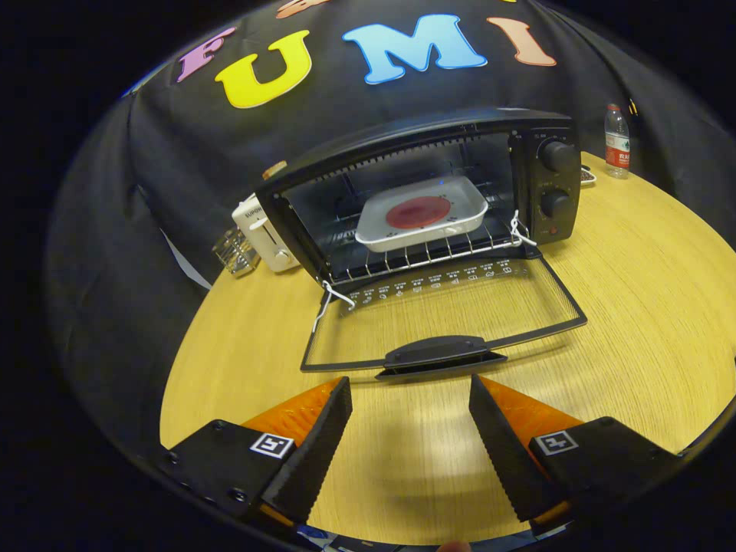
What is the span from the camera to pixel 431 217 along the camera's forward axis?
0.859 ft

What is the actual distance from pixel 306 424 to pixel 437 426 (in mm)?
127

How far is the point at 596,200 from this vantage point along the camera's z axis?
25.8cm

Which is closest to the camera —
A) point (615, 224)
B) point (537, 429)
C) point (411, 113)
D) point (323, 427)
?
point (537, 429)

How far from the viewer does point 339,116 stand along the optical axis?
0.532 metres

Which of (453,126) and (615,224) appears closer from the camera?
(453,126)

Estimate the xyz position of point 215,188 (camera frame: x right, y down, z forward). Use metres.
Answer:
(-0.514, -0.325, 0.660)

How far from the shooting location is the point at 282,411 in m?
0.101

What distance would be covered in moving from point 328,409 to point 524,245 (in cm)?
23.8

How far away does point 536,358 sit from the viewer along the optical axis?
0.167 metres

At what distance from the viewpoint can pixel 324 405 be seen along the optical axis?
0.109 meters

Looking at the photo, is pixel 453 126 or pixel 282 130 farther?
pixel 282 130

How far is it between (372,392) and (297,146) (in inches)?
27.09

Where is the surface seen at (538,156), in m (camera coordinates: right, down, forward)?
(0.148, -0.130, 0.165)

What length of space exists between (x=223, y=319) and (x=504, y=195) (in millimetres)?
488

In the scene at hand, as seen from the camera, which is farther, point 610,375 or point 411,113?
point 411,113

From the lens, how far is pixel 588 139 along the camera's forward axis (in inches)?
17.05

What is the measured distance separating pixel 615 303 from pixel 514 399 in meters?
0.185

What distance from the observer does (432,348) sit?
0.182 meters

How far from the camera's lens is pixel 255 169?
2.074ft

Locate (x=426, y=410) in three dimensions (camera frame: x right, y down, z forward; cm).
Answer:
(4.4, 12.9, 17.7)

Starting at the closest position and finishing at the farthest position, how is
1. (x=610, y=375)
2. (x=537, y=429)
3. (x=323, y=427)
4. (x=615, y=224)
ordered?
(x=537, y=429)
(x=323, y=427)
(x=610, y=375)
(x=615, y=224)

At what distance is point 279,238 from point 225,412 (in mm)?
304
